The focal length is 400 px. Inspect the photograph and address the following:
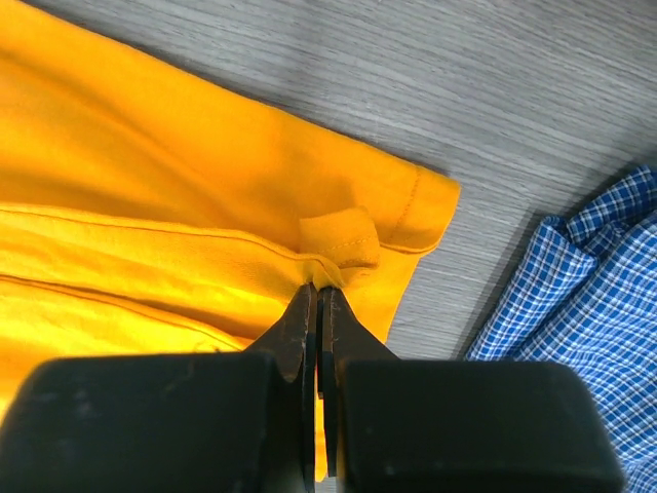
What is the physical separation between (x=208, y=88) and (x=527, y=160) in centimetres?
14.8

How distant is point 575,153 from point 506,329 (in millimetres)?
95

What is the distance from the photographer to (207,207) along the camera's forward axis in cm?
16.8

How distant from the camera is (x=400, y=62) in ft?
0.545

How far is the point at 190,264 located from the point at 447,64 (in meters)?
0.137

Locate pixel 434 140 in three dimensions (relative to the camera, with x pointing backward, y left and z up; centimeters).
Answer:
(-18.3, -4.8, 4.8)

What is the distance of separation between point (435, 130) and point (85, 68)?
14.3 cm

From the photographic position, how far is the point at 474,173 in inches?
7.58

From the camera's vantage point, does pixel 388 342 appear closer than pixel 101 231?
No

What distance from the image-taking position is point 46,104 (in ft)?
0.481

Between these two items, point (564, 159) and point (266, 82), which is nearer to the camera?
point (266, 82)

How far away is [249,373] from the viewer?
35mm

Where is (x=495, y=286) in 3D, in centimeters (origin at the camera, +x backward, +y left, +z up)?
(-22.5, -9.3, -2.2)

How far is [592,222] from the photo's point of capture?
196 millimetres

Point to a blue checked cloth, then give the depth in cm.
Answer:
[585,308], 18.8 cm

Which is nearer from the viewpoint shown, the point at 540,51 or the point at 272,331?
the point at 272,331

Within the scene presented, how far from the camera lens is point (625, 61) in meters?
0.176

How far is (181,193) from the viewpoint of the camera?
0.164 meters
